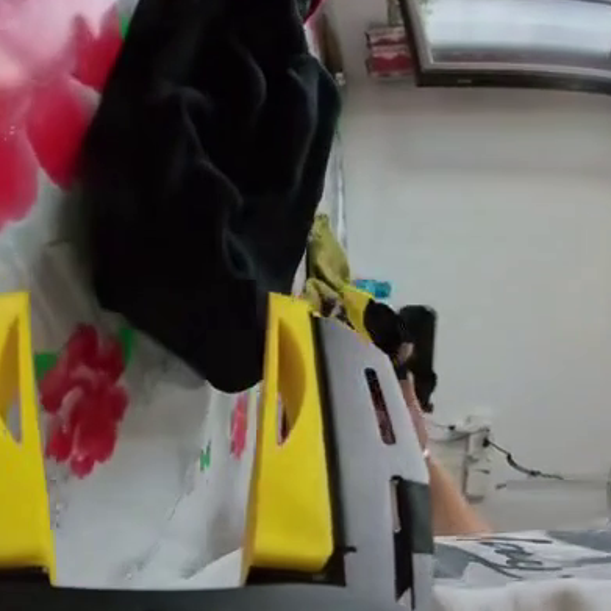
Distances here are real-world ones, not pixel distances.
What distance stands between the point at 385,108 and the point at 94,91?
2.44 m

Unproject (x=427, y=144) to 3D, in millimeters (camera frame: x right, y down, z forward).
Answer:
(690, -839, 2301)

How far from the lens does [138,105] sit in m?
0.23

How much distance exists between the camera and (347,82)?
96.24 inches

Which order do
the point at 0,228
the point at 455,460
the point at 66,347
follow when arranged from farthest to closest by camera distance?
the point at 455,460, the point at 66,347, the point at 0,228

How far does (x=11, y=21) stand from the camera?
15.4cm

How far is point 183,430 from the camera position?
390mm

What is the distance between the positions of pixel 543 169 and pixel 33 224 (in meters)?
2.50

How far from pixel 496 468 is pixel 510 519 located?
0.833ft

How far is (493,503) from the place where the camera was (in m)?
1.87

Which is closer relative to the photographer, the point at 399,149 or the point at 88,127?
the point at 88,127

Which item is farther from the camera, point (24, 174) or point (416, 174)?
point (416, 174)

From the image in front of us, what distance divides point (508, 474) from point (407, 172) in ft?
5.05

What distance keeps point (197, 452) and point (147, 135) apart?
322 mm

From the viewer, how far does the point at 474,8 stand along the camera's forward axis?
6.846ft

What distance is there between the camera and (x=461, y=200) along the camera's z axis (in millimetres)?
2223

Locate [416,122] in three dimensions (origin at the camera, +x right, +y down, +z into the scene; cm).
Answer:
(65.3, -97.6, 233.1)

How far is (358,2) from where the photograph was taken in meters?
1.89

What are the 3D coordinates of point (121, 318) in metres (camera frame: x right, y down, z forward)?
(-0.120, 0.008, 0.272)

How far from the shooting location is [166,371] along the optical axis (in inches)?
13.61

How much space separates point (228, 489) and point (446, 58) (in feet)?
7.67

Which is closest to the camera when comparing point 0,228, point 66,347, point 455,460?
point 0,228

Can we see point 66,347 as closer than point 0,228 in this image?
No
